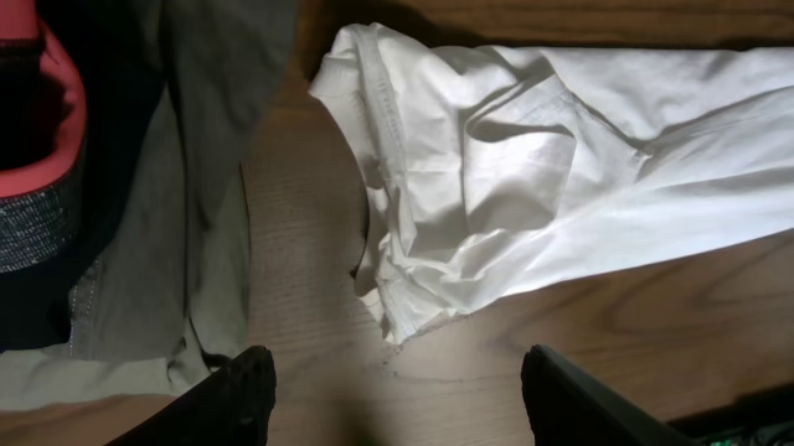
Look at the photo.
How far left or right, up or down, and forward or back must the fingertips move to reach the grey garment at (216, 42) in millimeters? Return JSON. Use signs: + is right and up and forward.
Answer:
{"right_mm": -99, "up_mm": 65, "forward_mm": 166}
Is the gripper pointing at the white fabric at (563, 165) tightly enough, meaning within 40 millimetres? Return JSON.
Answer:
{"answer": false}
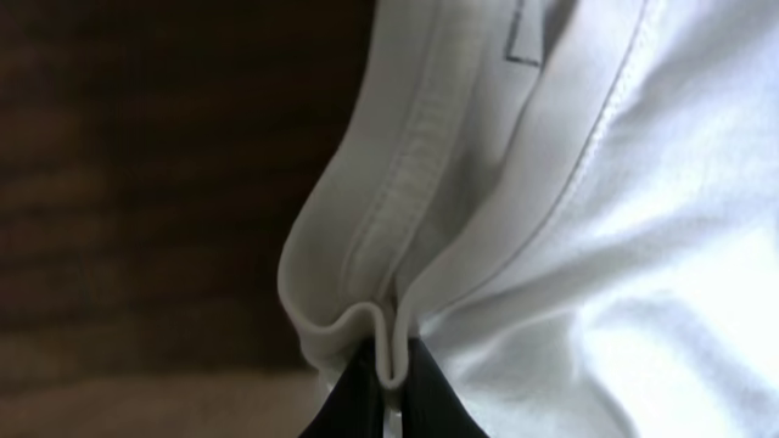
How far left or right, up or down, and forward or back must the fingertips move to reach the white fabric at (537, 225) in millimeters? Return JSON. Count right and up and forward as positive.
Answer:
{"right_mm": 34, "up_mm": 31, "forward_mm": 10}
